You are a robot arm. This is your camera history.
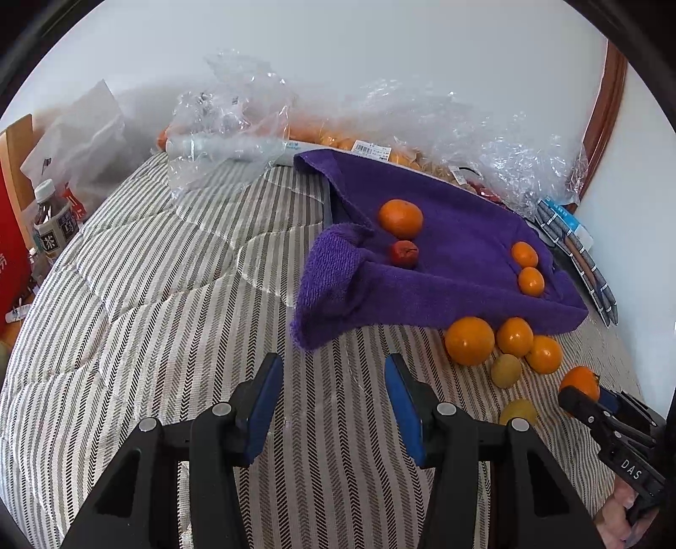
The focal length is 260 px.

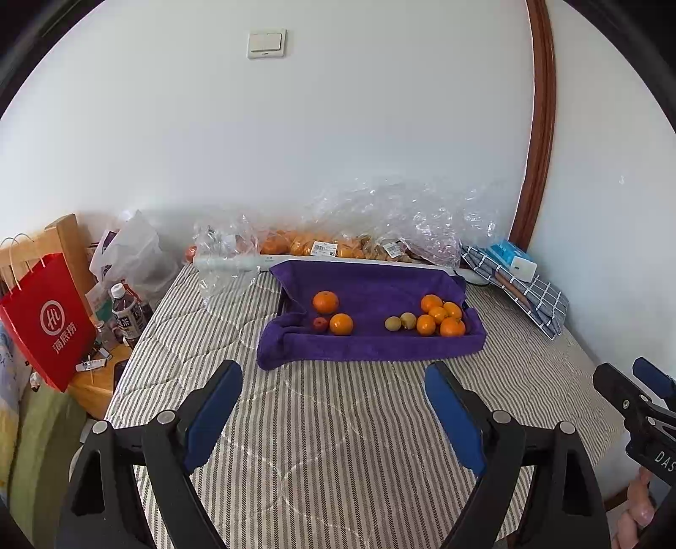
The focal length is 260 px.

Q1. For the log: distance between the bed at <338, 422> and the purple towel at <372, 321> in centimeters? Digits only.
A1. 18.7

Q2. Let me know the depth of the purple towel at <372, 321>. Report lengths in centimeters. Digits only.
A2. 41.9

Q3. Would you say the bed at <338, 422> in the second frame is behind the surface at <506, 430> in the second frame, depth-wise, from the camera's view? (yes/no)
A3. Yes.

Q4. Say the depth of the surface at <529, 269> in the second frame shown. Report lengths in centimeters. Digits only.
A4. 51.7

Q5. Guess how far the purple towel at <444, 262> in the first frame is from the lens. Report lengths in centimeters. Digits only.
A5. 22.5

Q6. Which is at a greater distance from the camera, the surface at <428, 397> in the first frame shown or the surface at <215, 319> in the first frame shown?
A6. surface at <215, 319> in the first frame shown

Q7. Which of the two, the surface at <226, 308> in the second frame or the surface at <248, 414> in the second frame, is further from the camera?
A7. surface at <226, 308> in the second frame

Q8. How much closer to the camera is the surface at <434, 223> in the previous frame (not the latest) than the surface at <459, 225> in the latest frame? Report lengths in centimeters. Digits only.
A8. 22.9

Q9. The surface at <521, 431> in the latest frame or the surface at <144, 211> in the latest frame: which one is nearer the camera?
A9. surface at <521, 431> in the latest frame

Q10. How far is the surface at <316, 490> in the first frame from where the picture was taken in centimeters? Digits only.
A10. 9.1

